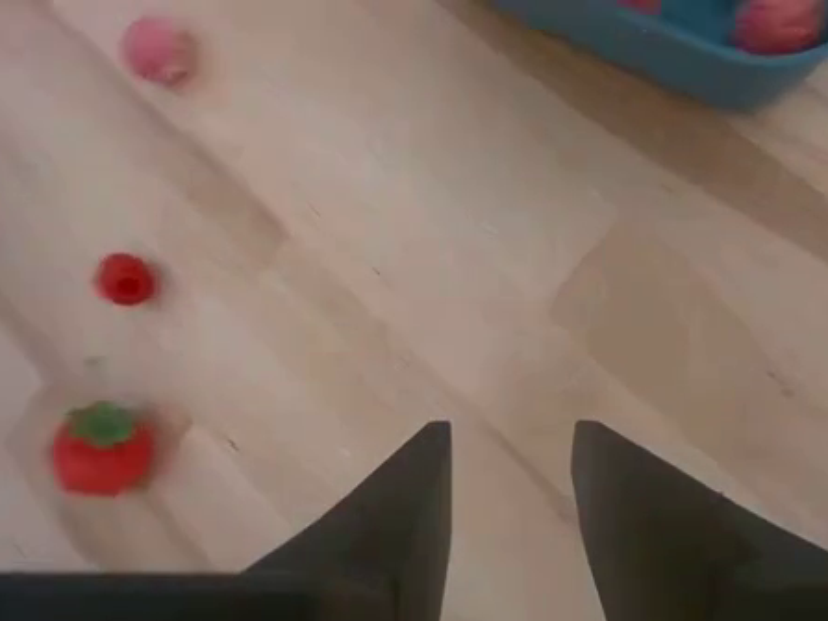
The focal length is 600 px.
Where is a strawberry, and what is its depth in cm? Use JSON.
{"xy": [104, 442], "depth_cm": 25.2}
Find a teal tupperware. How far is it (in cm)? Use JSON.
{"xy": [673, 45], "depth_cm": 17.1}
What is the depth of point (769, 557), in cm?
6.0
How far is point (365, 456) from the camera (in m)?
0.247
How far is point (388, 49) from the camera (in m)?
0.248
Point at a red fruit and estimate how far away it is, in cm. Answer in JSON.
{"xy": [125, 278], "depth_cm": 26.4}
